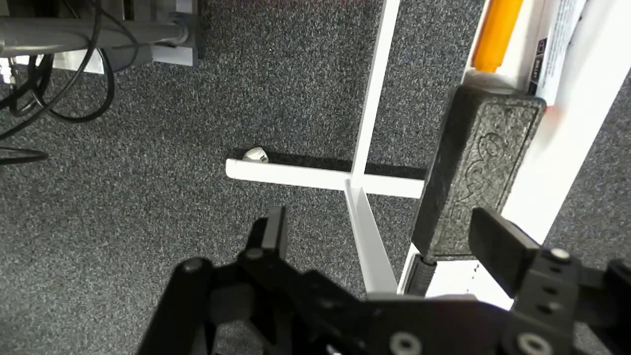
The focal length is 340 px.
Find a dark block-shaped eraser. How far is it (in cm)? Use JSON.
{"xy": [491, 119], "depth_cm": 20.9}
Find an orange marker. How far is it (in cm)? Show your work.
Position in the image: (487, 53)
Edge pixels: (482, 29), (509, 38)
Size in pixels = √((509 − 482)² + (38 − 29)²) = 28 px
Actual size ≈ 1.7 cm
Distance from the camera = focal length × actual size ÷ size in pixels = 340 × 1.7 ÷ 28 = 20.6 cm
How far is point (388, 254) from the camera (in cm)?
125.6
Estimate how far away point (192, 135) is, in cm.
105.4
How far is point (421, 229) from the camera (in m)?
0.254
